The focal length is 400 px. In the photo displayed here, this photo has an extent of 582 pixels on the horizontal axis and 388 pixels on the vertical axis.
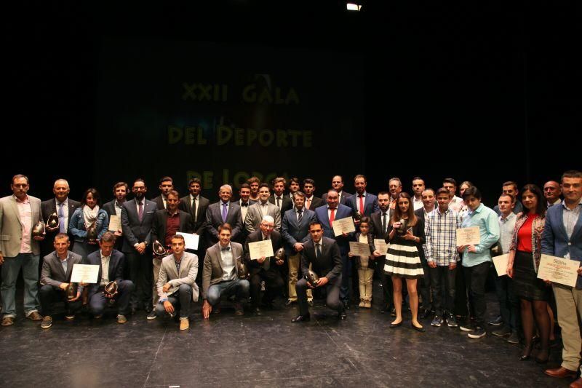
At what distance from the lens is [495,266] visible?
4242 millimetres

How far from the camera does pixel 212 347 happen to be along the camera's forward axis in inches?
158

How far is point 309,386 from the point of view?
10.4 feet

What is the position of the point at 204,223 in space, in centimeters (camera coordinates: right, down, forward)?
(-125, 43, 580)

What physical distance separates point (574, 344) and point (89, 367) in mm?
4174

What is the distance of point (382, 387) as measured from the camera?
3.16 meters

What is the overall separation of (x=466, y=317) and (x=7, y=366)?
469 centimetres

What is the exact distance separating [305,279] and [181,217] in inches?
73.3

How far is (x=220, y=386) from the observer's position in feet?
10.4

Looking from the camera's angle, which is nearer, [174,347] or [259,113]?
[174,347]

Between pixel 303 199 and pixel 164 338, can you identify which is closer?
pixel 164 338

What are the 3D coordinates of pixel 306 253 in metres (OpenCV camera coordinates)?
(0.20, 0.78, 5.20)

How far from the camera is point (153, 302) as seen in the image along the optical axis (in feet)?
17.0

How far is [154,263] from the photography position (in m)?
5.24

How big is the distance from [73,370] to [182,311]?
139 centimetres

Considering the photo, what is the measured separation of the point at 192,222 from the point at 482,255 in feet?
12.7

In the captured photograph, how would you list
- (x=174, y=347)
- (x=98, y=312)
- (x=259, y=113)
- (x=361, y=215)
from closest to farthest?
(x=174, y=347) → (x=98, y=312) → (x=361, y=215) → (x=259, y=113)

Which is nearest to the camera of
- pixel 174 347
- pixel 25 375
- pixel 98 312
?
pixel 25 375

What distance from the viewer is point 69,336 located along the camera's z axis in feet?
14.3

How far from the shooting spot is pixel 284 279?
20.0ft

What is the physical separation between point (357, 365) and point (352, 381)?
1.12 ft

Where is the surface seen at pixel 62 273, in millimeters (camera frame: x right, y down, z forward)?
(-2827, 980, 4941)

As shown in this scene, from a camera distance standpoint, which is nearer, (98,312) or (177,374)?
(177,374)
